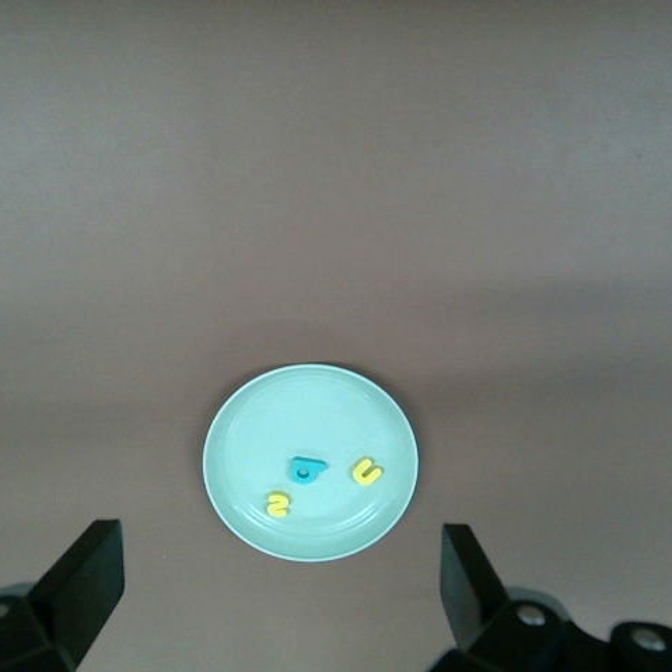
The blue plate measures 20 cm across.
